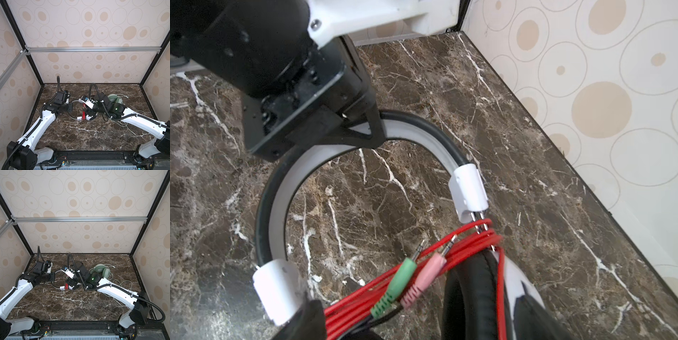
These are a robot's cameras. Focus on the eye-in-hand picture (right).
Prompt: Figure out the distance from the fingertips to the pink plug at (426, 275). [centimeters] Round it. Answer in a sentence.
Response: The pink plug at (426, 275) is located 5 centimeters from the end effector's fingertips.

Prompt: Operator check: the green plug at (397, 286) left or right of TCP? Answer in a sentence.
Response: The green plug at (397, 286) is positioned to the gripper's left.

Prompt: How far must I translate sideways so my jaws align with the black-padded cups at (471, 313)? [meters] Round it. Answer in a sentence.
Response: The lateral shift required before the jaws line up with the black-padded cups at (471, 313) is 0.03 meters to the right.

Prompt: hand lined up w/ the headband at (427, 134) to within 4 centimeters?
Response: Yes

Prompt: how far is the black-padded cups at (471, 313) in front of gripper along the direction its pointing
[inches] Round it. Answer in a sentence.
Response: The remaining forward travel before the fingers are even with the black-padded cups at (471, 313) is 1 inch.

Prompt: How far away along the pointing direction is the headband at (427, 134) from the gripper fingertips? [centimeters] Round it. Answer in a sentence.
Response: To be level with the headband at (427, 134), the gripper must still advance 13 centimeters.

